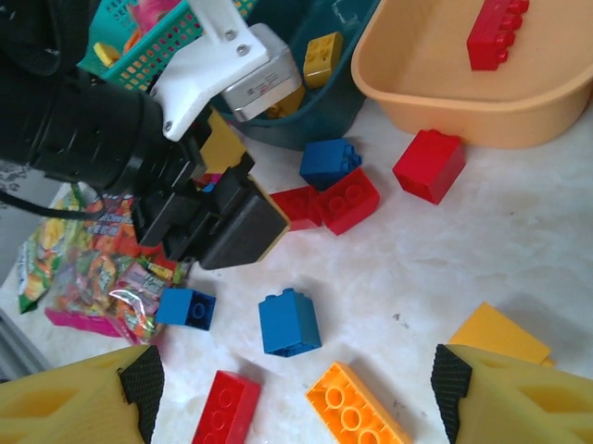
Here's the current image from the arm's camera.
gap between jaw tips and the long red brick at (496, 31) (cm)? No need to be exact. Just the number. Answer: 29
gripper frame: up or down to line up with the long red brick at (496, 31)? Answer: up
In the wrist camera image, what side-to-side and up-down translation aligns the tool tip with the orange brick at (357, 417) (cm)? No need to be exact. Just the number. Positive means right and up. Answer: 4, -13
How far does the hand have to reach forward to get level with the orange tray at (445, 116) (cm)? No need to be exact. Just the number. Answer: 18
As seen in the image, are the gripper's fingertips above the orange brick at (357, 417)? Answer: yes
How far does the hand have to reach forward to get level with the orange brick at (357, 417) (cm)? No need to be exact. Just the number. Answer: 8
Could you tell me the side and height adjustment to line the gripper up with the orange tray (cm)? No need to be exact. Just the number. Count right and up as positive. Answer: 10, 3
